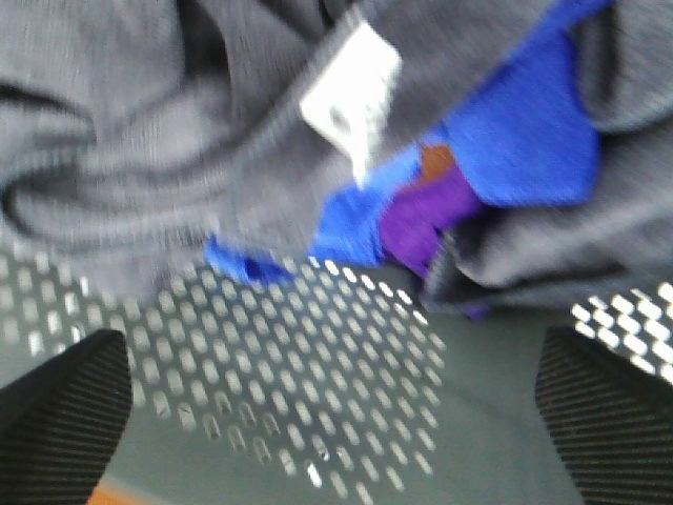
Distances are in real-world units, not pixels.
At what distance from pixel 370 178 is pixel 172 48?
8.7 centimetres

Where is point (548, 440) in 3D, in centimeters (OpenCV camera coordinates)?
(9.3, 9.2, 22.9)

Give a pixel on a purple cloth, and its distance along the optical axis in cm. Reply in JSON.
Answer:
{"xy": [426, 216], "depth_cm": 25.2}

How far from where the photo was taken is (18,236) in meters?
0.173

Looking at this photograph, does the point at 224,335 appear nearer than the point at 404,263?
Yes

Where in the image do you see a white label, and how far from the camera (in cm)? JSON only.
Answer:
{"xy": [352, 88], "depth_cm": 11.4}

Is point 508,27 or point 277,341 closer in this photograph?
point 508,27

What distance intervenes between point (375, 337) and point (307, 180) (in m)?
0.132

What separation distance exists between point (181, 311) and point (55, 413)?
0.137 metres

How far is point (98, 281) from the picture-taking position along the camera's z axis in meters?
0.199

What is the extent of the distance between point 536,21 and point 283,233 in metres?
0.089

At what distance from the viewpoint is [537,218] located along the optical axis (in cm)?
19.4

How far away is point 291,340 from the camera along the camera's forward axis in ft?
0.770

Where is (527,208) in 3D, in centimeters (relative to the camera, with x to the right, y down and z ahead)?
(7.3, -0.8, 19.8)

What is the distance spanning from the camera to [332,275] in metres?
0.271

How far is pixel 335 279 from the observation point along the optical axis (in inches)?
10.63

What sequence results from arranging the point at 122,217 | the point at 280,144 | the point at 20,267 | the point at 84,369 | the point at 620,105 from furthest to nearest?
1. the point at 20,267
2. the point at 122,217
3. the point at 620,105
4. the point at 280,144
5. the point at 84,369

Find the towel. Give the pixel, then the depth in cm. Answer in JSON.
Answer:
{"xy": [159, 138], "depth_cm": 17.1}

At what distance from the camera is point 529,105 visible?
16.9 cm

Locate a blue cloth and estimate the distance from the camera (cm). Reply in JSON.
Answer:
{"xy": [526, 126], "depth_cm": 17.3}

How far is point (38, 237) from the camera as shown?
17.6 cm
